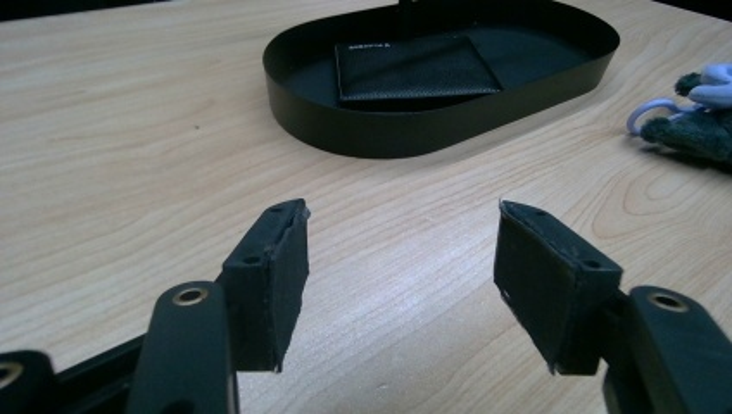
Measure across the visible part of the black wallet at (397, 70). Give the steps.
Real span ≈ 10.9 cm
Endpoints: (337, 75), (486, 63)
Span in pixels = √((486 − 337)² + (75 − 63)²) = 149 px
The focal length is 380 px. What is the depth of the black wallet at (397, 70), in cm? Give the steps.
Depth = focal length × real span / span in pixels = 380 × 10.9 / 149 = 27.8 cm
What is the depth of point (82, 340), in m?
0.14
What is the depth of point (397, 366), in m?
0.14
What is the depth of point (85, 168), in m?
0.21
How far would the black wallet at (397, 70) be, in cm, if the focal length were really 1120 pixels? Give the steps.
Depth = focal length × real span / span in pixels = 1120 × 10.9 / 149 = 81.9 cm
